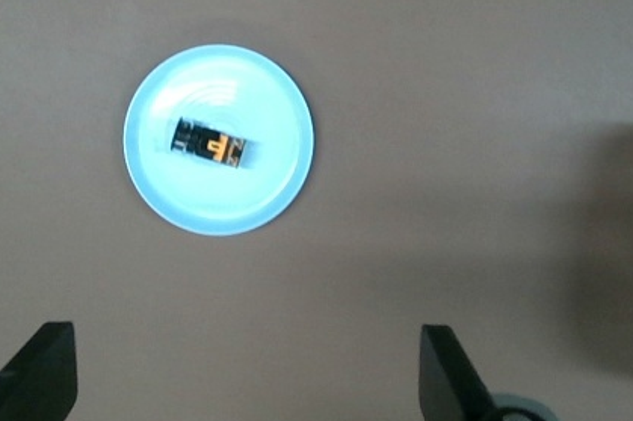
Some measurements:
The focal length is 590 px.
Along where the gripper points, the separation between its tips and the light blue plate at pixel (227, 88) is 16.8 inches.
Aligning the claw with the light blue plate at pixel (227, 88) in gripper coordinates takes 1.9 inches to the left and 2.9 inches up.
